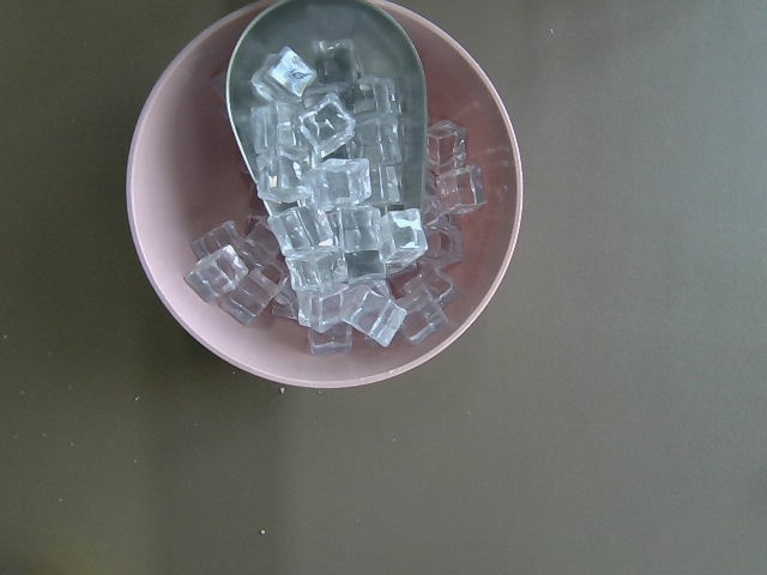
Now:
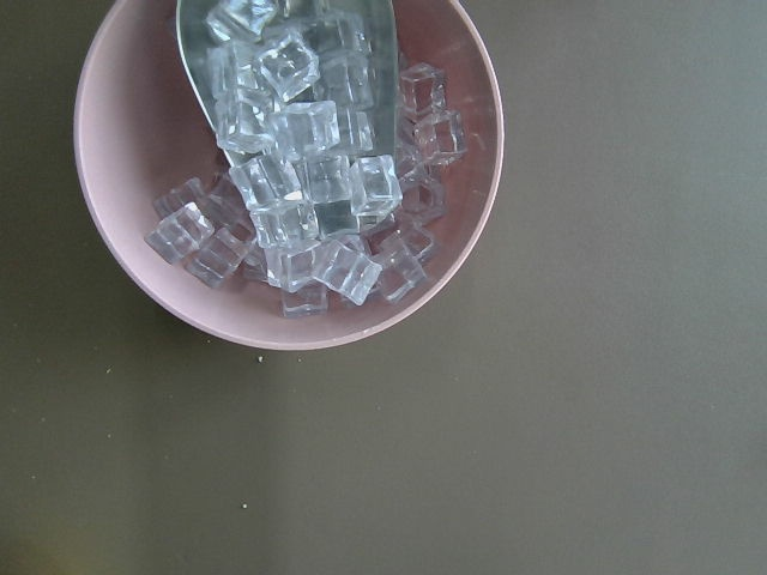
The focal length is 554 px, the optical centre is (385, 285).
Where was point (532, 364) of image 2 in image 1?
[542, 402]
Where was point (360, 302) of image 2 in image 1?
[385, 344]
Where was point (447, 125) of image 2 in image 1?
[467, 177]
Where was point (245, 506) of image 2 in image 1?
[263, 532]
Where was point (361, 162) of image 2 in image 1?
[390, 214]
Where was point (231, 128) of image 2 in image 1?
[273, 182]
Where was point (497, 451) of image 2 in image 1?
[507, 484]
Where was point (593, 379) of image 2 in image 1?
[600, 417]
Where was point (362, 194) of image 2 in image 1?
[391, 244]
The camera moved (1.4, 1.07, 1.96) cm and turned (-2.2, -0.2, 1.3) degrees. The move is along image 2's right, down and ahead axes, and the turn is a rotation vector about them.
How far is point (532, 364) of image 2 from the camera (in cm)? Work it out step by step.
Match in image 1: (542, 402)
Lens distortion: small
With the camera's turn undone = (542, 402) rotated by (2.2, 0.2, -1.3) degrees = (545, 376)
Shift in x = 545 - 532 = 13 px
Pixels from centre = 545 - 385 = 160 px
Depth = (focal length · move right - pixels from centre · move ahead) / shift = (554 · 1.4 - 160 · 1.96) / 13 = (775.6 - 313.6) / 13 = 462 / 13 = 35.5 cm
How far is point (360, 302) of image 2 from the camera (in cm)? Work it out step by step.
Match in image 1: (385, 344)
Lens distortion: small
With the camera's turn undone = (385, 344) rotated by (2.2, 0.2, -1.3) degrees = (388, 323)
Shift in x = 388 - 360 = 28 px
Pixels from centre = 388 - 385 = 3 px
Depth = (focal length · move right - pixels from centre · move ahead) / shift = (554 · 1.4 - 3 · 1.96) / 28 = (775.6 - 5.88) / 28 = 769.72 / 28 = 27.5 cm
